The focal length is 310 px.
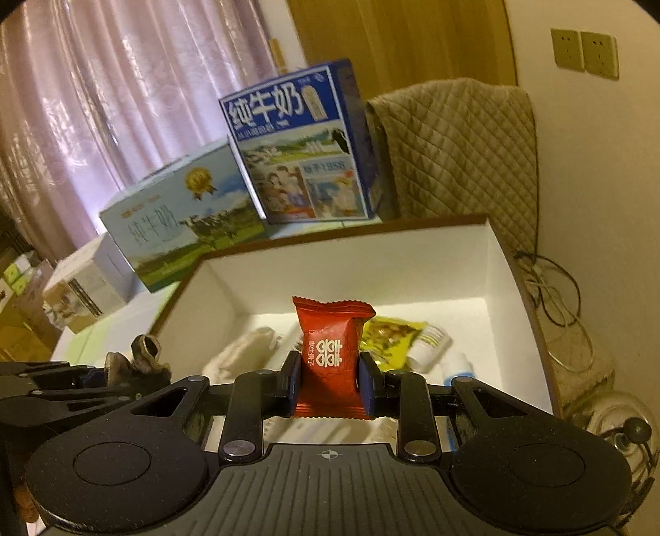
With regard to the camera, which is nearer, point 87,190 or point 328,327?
point 328,327

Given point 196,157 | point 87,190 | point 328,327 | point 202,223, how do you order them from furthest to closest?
point 87,190 → point 202,223 → point 196,157 → point 328,327

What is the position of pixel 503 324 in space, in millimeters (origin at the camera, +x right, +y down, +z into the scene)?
(164, 37, 259)

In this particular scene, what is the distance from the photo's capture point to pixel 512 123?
54.8cm

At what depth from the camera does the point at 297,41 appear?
46.4 centimetres

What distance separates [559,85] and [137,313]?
100.7 centimetres

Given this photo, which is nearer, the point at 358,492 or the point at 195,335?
the point at 358,492

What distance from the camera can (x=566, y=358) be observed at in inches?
21.29

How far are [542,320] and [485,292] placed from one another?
0.47 m

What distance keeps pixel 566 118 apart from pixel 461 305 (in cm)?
53.9

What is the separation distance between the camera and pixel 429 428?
0.07m

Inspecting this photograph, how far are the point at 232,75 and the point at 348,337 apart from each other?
1411 mm

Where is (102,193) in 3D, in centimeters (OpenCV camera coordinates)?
(-118.3, -47.8, 124.0)

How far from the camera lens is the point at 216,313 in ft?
1.28

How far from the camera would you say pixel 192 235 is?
525 millimetres

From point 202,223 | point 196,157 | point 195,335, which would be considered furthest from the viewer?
point 202,223

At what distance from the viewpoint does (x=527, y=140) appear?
1.877 ft

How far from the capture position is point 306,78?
386 millimetres

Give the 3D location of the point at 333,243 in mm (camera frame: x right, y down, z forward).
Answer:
(3, -45, 325)

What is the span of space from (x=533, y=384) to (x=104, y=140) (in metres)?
1.70

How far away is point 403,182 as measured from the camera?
0.59m

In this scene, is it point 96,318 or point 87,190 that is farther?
point 87,190

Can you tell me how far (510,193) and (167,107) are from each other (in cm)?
141.0
